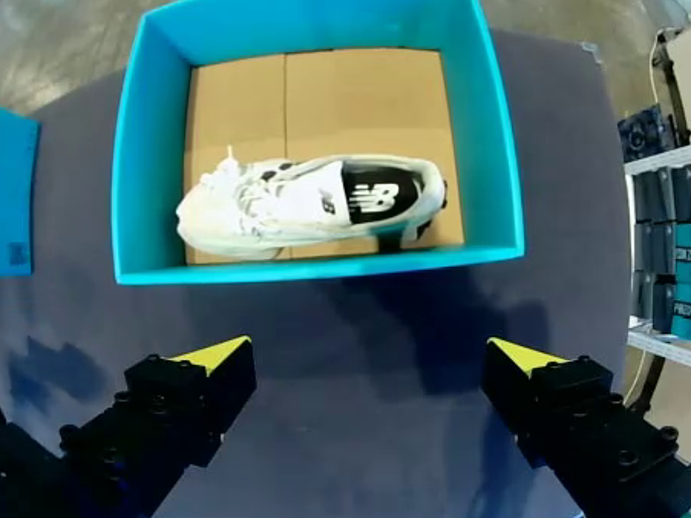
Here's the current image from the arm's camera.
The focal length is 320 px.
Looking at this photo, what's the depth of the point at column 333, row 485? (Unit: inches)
The point at column 333, row 485 sits about 16.0 in away.
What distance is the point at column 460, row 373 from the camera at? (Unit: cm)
Around 39.2 cm.
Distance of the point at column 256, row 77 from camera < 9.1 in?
no
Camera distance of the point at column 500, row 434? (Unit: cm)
39.6 cm.
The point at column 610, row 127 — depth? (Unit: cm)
36.3 cm, roughly.
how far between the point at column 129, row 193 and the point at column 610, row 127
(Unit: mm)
Around 676 mm.
